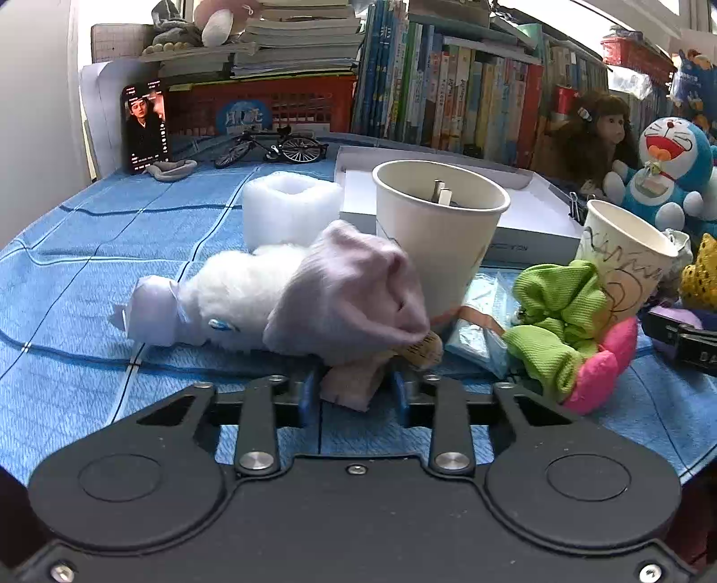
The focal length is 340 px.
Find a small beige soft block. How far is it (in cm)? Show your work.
Position in the image: (347, 386)
Opposite edges: (336, 365), (379, 385)
Size in the image = sqrt((379 - 336)**2 + (385 - 365)**2) = 47 px
Real size ~ 2.3 cm
Depth = focal length * real size / size in the image = 340 * 2.3 / 47 = 16.6 cm
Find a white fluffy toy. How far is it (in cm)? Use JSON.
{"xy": [238, 287], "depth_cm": 16.3}
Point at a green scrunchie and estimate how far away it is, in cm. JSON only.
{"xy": [560, 314], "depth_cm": 17.6}
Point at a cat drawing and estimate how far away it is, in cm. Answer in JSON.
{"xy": [626, 286], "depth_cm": 15.7}
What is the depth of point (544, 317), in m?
0.18
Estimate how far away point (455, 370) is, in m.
0.18
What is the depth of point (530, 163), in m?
0.59
